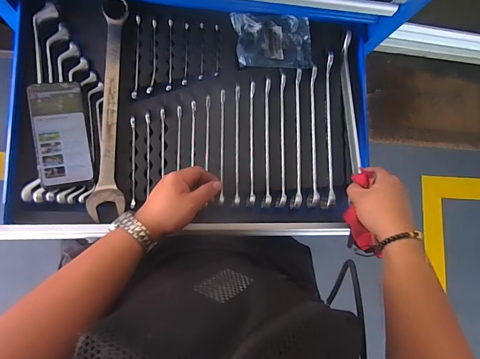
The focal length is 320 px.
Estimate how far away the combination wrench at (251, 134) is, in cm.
55.4
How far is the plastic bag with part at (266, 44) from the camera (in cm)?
57.2
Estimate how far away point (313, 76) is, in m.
0.561
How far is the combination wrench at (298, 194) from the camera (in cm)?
56.4
